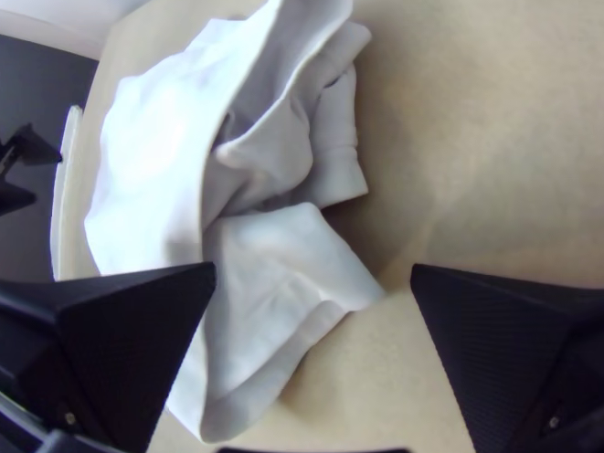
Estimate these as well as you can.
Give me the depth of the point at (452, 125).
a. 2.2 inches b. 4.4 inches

b

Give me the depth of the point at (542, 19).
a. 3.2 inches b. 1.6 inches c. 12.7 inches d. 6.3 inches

a

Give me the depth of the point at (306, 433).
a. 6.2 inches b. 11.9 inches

a

